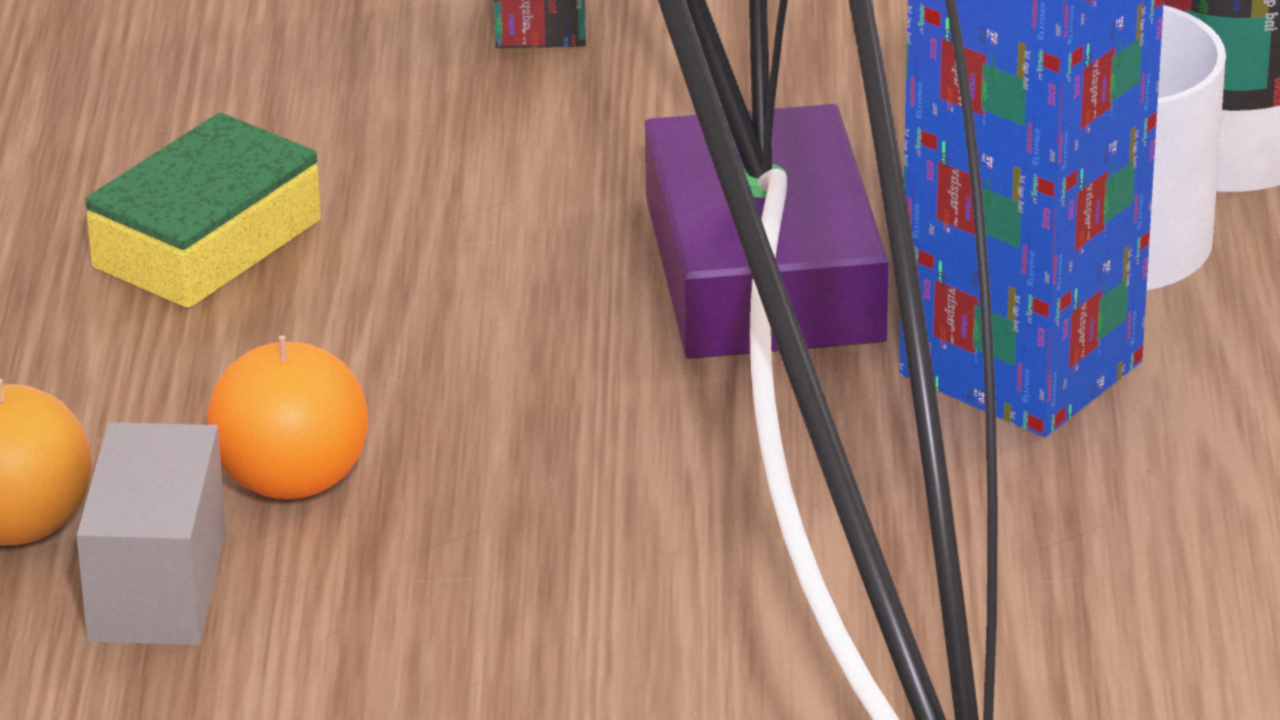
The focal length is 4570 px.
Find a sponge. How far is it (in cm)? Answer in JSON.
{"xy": [203, 209], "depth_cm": 186.5}
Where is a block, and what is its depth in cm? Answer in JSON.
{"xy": [152, 533], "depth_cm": 165.9}
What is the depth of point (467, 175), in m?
1.950
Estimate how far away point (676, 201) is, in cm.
185.3
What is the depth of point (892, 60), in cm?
202.5
